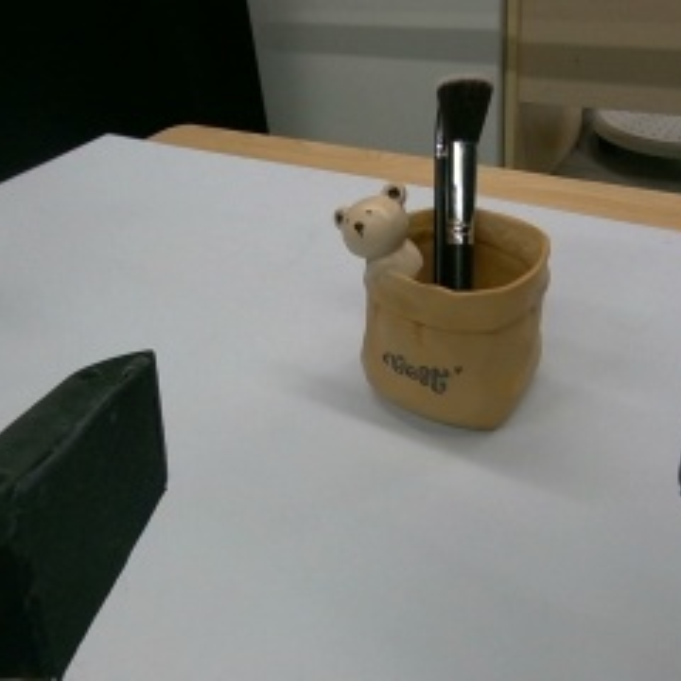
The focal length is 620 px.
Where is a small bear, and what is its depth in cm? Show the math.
Pixel: (375, 219)
Edge pixels: (368, 199), (386, 270)
Size in pixels = √((386 − 368)² + (270 − 199)²) = 73 px
True size ≈ 2.9 cm
Distance = focal length × true size ÷ size in pixels = 620 × 2.9 ÷ 73 = 24.6 cm
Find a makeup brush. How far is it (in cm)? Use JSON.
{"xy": [463, 92], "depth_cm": 26.4}
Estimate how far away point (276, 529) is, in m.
0.250
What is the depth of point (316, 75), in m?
1.655
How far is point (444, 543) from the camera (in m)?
0.236
